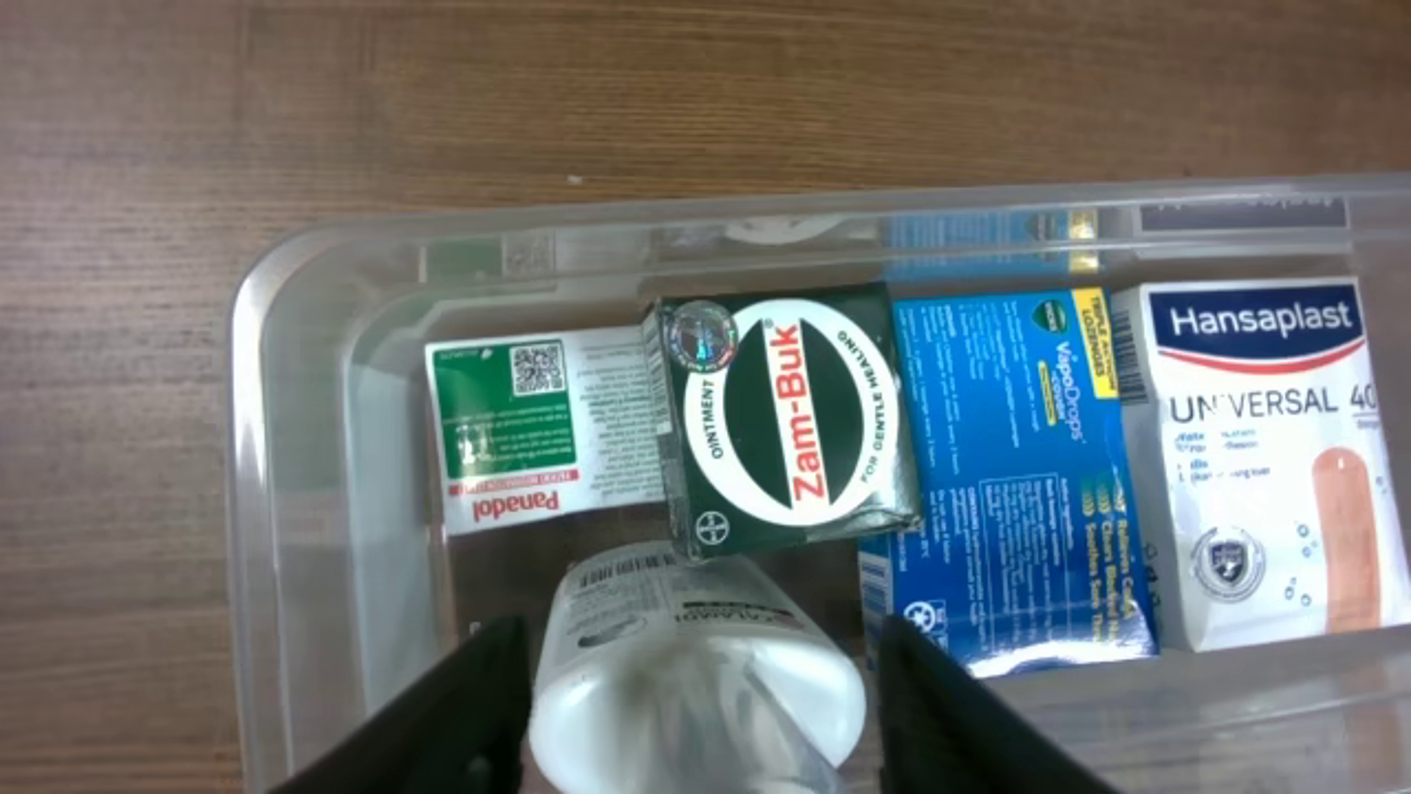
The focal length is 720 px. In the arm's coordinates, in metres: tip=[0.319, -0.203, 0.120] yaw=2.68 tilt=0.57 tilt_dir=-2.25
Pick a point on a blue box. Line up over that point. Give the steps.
Blue box: pixel (1017, 576)
Spot straight below the gripper: (643, 547)
Gap right in the picture: about 0.102 m
Gap up in the picture: about -0.004 m
Picture right, in the arm's axes = (cos(yaw), sin(yaw)) = (cos(2.68), sin(2.68)) = (-0.895, 0.445)
Picture up, in the arm's axes = (-sin(yaw), cos(yaw)) = (-0.445, -0.895)
Move = gap right * picture right + gap up * picture up = 0.102 * (-0.895, 0.445) + (-0.004) * (-0.445, -0.895) = (-0.090, 0.049) m
New position = tip + move = (0.319, -0.203) + (-0.090, 0.049) = (0.229, -0.154) m
Distance to move = sqrt((-0.090)^2 + 0.049^2) = 0.102 m
Lined up to begin with (within 0.02 m)? 0.102 >= 0.02, so no
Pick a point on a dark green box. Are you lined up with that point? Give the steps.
Dark green box: pixel (777, 382)
Spot straight below the gripper: (643, 547)
Gap right in the picture: about 0.028 m
Gap up in the picture: about 0.046 m
Picture right, in the arm's axes = (cos(yaw), sin(yaw)) = (cos(2.68), sin(2.68)) = (-0.895, 0.445)
Picture up, in the arm's axes = (-sin(yaw), cos(yaw)) = (-0.445, -0.895)
Move = gap right * picture right + gap up * picture up = 0.028 * (-0.895, 0.445) + 0.046 * (-0.445, -0.895) = (-0.046, -0.029) m
New position = tip + move = (0.319, -0.203) + (-0.046, -0.029) = (0.273, -0.232) m
Distance to move = sqrt((-0.046)^2 + (-0.029)^2) = 0.054 m
Lined up (within 0.02 m)? 0.054 >= 0.02, so no
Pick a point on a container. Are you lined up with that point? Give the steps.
Container: pixel (1271, 717)
Spot straight below the gripper: (643, 547)
Gap right in the picture: about 0.223 m
Gap up in the picture: about -0.060 m
Picture right, in the arm's axes = (cos(yaw), sin(yaw)) = (cos(2.68), sin(2.68)) = (-0.895, 0.445)
Picture up, in the arm's axes = (-sin(yaw), cos(yaw)) = (-0.445, -0.895)
Move = gap right * picture right + gap up * picture up = 0.223 * (-0.895, 0.445) + (-0.060) * (-0.445, -0.895) = (-0.173, 0.153) m
New position = tip + move = (0.319, -0.203) + (-0.173, 0.153) = (0.146, -0.050) m
Distance to move = sqrt((-0.173)^2 + 0.153^2) = 0.231 m
Lined up (within 0.02 m)? 0.231 >= 0.02, so no
